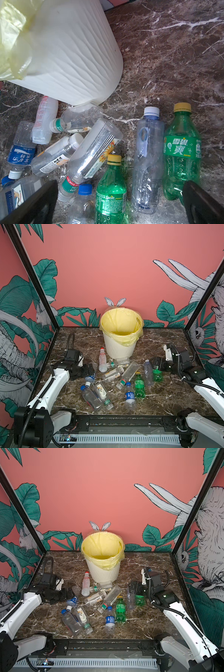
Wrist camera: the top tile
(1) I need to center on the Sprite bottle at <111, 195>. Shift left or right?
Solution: left
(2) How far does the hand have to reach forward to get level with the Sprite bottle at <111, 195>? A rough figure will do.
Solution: about 9 centimetres
